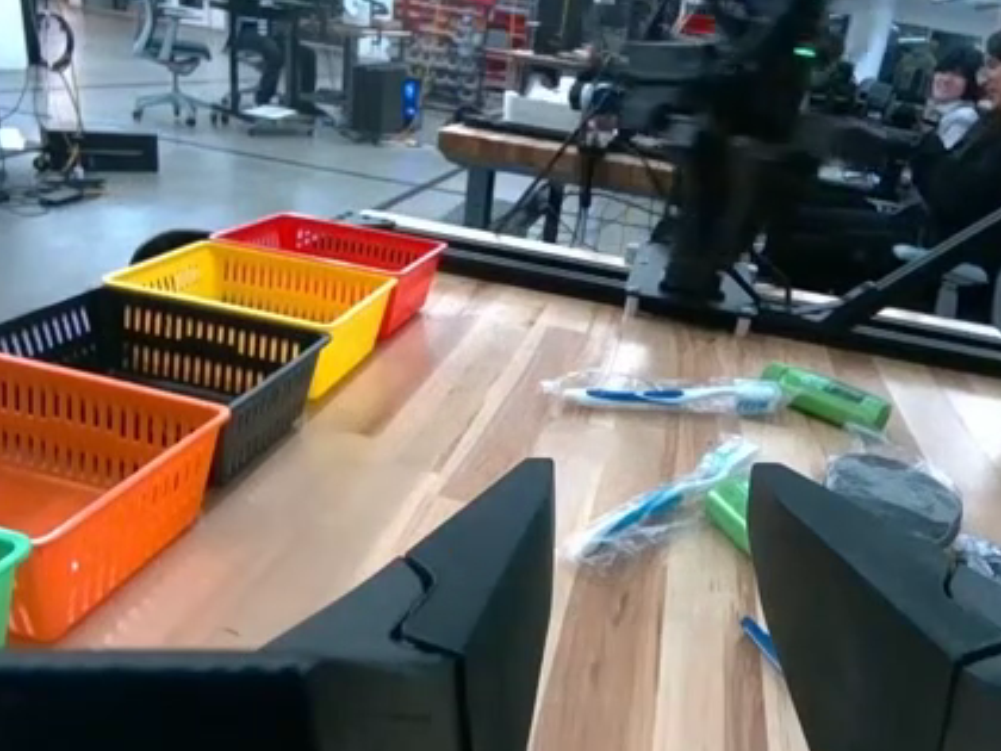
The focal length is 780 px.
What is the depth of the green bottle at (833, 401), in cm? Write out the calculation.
Physical size ≈ 9.7 cm
Edges: (764, 376), (887, 421)
Size in pixels = √((887 − 764)² + (421 − 376)²) = 131 px
Distance = focal length × physical size / size in pixels = 780 × 9.7 / 131 = 57.8 cm
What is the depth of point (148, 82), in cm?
430.4
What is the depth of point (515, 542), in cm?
7.9
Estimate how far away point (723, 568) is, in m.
0.394
